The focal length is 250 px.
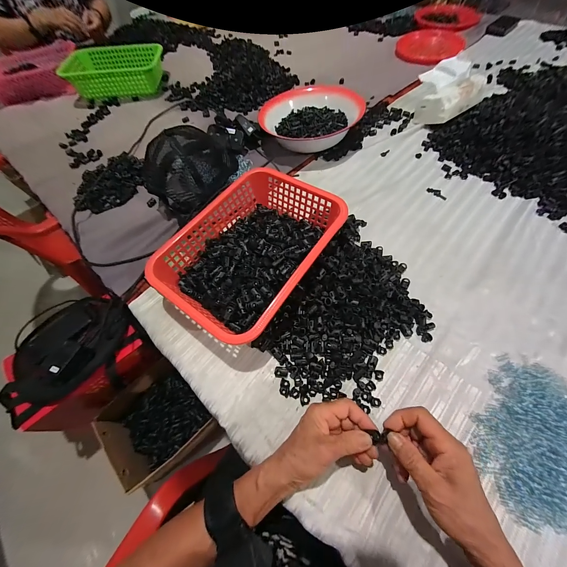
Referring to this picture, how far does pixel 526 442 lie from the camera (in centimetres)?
30.8

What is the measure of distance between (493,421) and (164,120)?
39.25 inches

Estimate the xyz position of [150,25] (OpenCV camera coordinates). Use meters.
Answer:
(-0.513, -1.000, 0.955)

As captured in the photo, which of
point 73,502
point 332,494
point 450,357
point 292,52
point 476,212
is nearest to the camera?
point 332,494

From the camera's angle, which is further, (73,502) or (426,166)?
(73,502)

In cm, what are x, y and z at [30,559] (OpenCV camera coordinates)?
(-66.8, 72.9, 65.0)

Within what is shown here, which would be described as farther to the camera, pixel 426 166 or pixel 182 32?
pixel 182 32

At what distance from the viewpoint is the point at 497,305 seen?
0.403 m

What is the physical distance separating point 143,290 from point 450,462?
1.632 feet

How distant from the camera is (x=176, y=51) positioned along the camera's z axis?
3.202 feet

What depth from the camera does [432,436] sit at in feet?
0.806

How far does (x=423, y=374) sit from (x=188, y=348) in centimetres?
35.9

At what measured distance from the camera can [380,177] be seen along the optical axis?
1.882 feet

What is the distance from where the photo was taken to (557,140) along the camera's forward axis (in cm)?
49.6

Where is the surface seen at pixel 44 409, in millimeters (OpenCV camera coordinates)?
(-515, 272, 532)

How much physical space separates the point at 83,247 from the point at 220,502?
0.524 meters

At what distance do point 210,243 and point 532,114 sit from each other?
73.8 centimetres

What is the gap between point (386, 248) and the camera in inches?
18.36

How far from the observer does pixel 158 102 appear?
31.35 inches

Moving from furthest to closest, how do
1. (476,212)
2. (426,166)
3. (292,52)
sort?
(292,52), (426,166), (476,212)

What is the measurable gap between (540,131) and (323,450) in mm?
738

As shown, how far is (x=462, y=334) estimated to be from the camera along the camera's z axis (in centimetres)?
38.0

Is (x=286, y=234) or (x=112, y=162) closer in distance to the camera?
(x=286, y=234)
